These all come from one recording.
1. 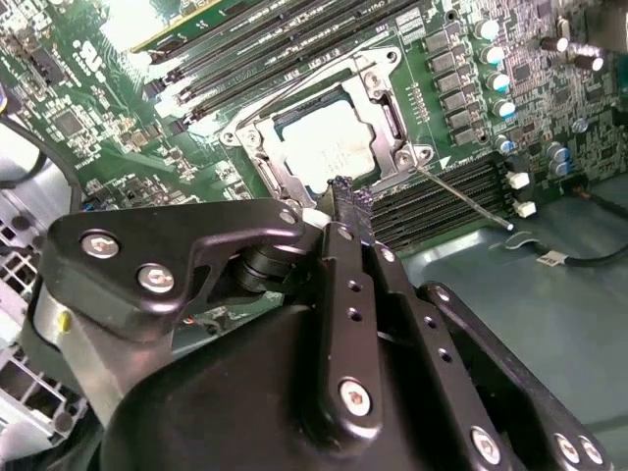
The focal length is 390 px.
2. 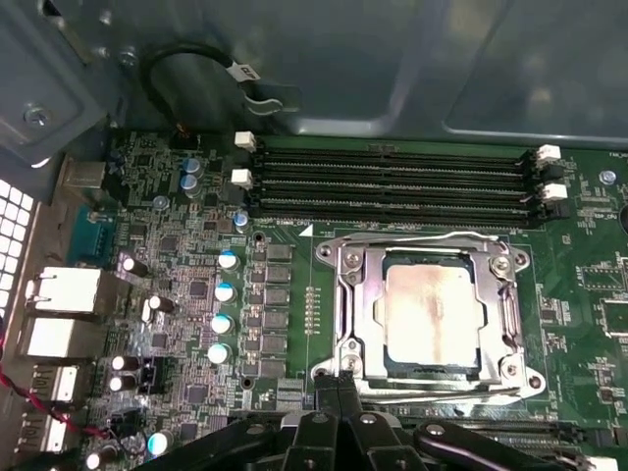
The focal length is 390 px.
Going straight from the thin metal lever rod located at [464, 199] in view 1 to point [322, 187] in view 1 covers 0.085 m.
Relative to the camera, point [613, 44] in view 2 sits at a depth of 0.141 m.
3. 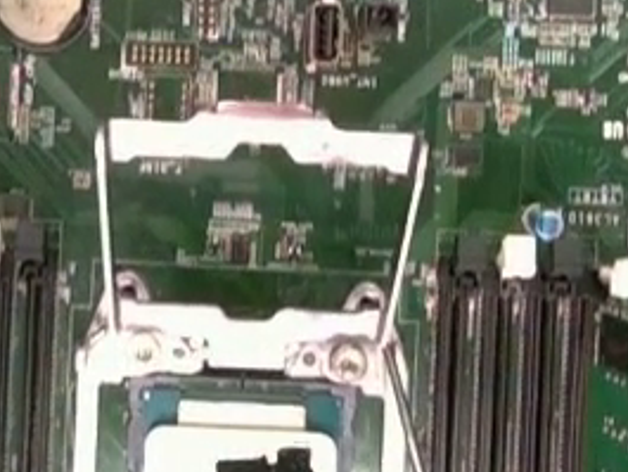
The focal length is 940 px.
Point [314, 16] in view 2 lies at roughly 0.138 m from the camera.
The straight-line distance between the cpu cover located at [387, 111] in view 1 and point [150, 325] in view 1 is 0.168 m.
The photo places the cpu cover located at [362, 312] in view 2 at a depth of 0.172 m.
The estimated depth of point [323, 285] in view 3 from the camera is 0.222 m.
